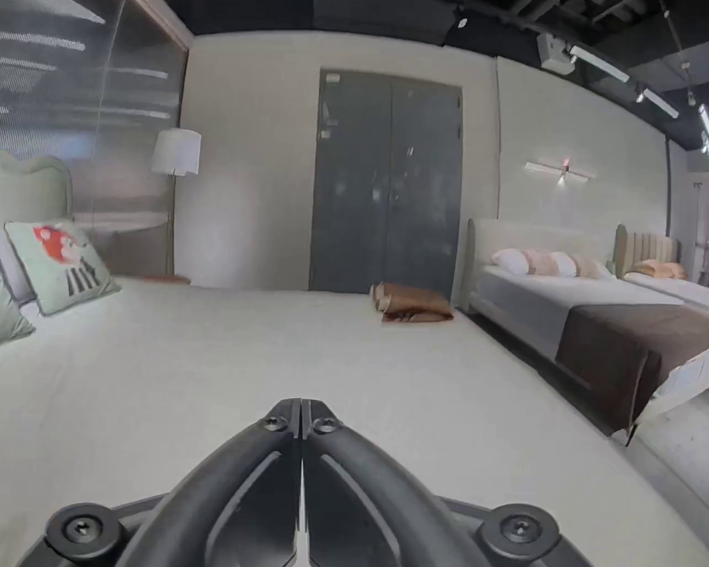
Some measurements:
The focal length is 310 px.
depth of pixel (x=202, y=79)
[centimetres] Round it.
243 centimetres
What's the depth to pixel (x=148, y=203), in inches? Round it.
86 inches
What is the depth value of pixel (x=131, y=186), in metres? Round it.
1.88 metres
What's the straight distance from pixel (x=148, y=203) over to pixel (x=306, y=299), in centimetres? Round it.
193 centimetres
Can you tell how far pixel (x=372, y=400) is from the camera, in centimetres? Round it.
60 centimetres
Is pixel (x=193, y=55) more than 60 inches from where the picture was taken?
yes
